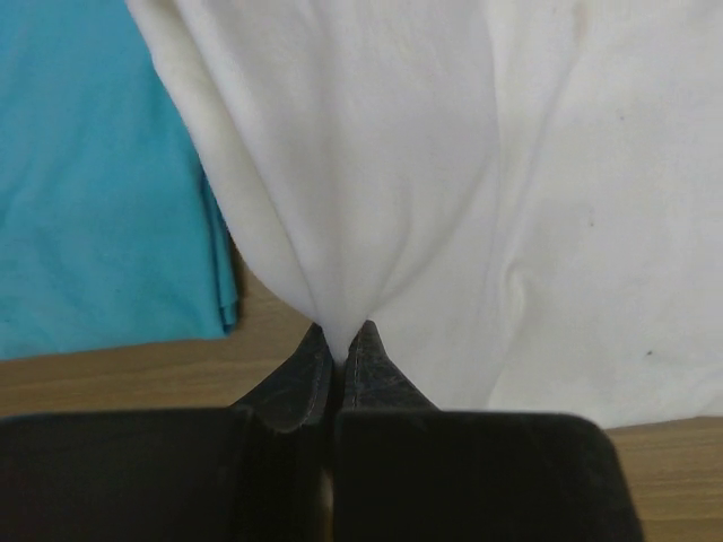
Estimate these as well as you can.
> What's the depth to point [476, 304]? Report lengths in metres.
Around 0.196 m.
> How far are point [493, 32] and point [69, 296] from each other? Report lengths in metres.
Around 0.263 m.
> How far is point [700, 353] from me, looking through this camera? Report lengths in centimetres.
Around 22.6 cm.
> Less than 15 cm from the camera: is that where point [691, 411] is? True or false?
False.
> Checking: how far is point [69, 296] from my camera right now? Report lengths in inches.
Around 10.0 in.
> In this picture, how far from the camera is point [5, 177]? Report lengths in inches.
Around 9.8 in.
